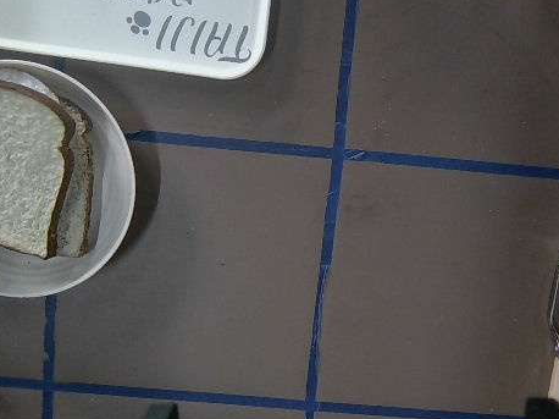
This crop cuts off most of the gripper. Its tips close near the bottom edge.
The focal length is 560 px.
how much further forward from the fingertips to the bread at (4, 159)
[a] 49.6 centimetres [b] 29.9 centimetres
[b]
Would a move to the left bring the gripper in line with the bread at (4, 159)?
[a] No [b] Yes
[b]
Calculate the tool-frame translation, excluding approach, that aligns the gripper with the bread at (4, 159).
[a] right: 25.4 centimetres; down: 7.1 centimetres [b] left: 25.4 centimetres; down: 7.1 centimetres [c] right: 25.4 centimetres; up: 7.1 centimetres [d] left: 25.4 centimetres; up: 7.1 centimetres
[d]
